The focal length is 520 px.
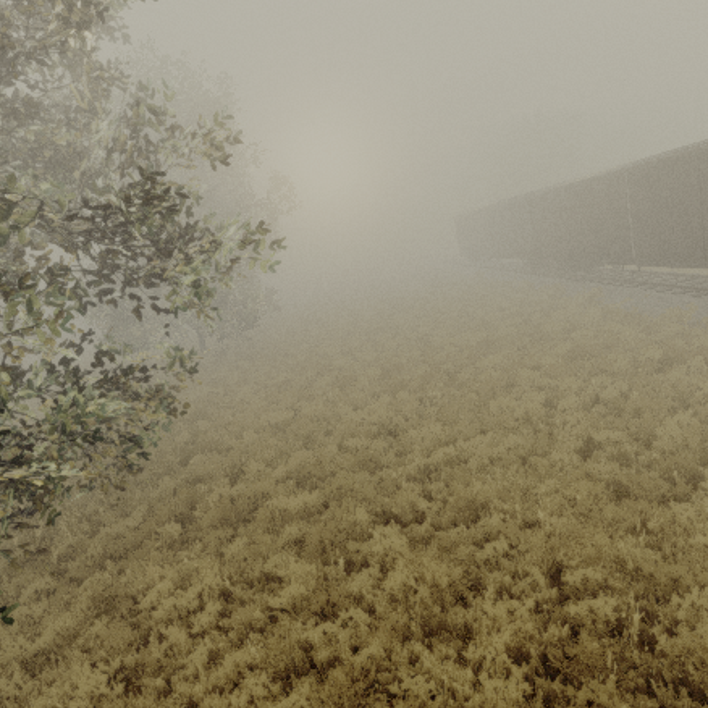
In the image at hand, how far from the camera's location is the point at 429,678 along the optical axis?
554 centimetres

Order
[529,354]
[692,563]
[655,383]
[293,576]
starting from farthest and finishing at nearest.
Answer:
[529,354], [655,383], [293,576], [692,563]

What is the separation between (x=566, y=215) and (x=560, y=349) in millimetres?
12414

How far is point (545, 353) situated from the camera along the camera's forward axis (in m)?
15.7

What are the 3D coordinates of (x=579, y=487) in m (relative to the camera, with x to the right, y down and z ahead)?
(3.39, 2.01, 7.81)

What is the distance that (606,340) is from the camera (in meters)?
15.6

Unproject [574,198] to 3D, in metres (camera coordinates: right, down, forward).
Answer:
(10.17, -7.20, 23.98)

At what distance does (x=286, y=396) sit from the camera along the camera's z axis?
1788 centimetres

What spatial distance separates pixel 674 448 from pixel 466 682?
5.90 m

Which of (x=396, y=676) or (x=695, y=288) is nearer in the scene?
(x=396, y=676)

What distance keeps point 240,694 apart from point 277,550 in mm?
2977

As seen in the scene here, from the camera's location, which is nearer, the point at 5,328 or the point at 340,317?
the point at 5,328

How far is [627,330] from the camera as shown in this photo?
1626cm

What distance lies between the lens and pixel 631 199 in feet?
64.2

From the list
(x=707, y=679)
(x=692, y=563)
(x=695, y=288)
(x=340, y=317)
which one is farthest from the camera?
(x=340, y=317)

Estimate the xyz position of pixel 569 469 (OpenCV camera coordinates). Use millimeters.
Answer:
(3722, 1996, 8966)

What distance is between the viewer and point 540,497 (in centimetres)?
846

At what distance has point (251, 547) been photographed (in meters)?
8.46

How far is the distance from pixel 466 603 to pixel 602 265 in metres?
23.0

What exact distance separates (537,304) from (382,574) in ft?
62.7

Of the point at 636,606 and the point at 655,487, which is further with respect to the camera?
the point at 655,487

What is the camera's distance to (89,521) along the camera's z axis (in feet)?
33.9
